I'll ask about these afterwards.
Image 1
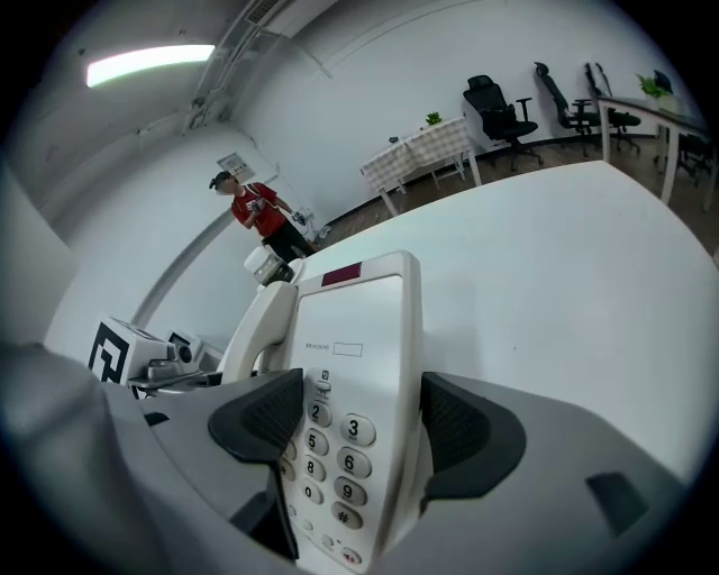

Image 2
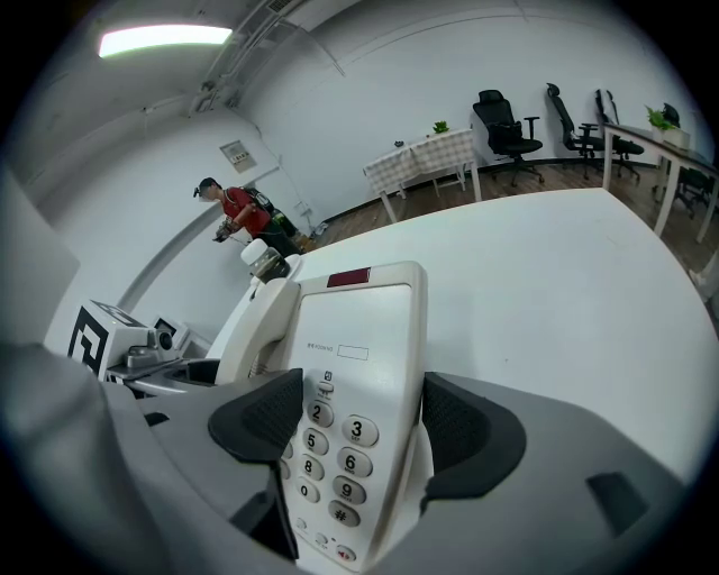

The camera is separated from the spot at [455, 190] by 1.8 m.
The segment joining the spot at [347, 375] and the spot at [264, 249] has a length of 0.4 m.
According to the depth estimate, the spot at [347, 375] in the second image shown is 0.1 m from the camera.
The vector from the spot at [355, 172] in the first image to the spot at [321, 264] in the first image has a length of 2.8 m.
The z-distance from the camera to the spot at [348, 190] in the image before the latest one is 2.7 m.
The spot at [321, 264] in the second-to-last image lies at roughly 0.3 m from the camera.
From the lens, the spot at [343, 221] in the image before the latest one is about 3.1 m away.
